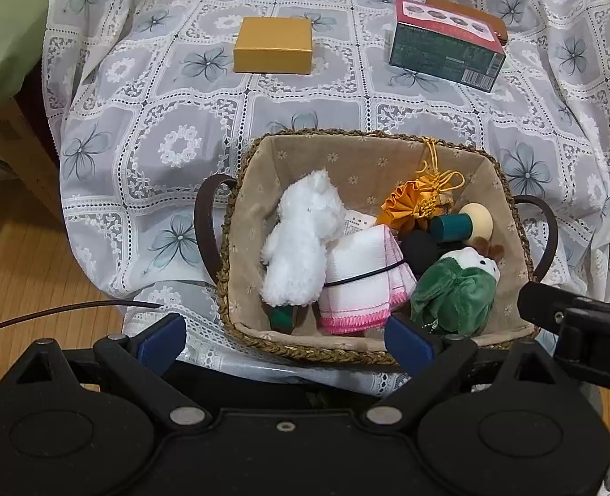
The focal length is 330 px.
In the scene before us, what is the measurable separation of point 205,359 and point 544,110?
480 mm

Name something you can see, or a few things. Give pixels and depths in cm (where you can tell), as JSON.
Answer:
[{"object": "woven basket", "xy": [284, 353], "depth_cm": 19.9}, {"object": "yellow box", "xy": [273, 46], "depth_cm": 31.6}, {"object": "lace floral cloth", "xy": [177, 136]}, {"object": "orange tasselled pouch", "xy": [412, 203], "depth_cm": 26.5}, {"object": "white plush toy", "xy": [302, 243], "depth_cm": 24.8}, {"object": "green plush", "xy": [454, 295], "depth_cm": 22.5}]

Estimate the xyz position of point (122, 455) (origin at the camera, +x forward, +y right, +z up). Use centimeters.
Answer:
(4.4, -3.1, -3.7)

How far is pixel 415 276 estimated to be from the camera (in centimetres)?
27.4

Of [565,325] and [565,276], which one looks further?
[565,276]

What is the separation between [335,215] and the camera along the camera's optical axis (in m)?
0.258

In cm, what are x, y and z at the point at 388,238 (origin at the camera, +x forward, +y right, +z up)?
(25.2, 6.4, 0.7)

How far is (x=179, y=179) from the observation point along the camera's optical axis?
300 mm

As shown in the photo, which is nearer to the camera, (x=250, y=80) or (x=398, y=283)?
(x=398, y=283)

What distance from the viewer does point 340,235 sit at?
262 mm

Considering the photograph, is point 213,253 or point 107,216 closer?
point 213,253

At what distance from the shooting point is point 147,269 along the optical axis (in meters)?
0.301

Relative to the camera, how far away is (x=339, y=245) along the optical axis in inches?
10.26

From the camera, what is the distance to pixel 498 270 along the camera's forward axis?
250 millimetres

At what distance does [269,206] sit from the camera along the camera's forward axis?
294mm

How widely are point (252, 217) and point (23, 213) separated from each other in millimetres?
1236

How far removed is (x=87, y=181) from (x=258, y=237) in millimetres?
201

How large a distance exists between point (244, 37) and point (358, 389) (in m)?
0.368
